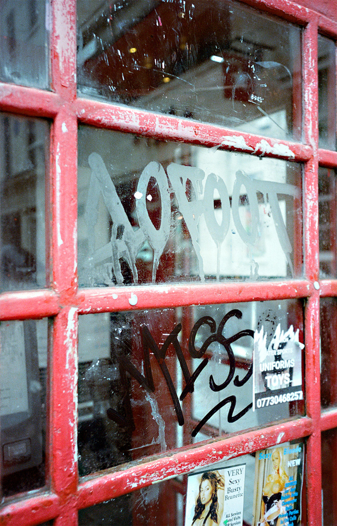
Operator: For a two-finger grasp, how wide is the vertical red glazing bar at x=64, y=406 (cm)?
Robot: ~3.1 cm
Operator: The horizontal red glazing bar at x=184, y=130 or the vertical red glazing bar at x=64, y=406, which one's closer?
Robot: the vertical red glazing bar
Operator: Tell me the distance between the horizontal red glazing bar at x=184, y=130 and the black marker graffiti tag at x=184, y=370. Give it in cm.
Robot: ~32.8 cm
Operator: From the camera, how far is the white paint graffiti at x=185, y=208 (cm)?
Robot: ~66.6 cm
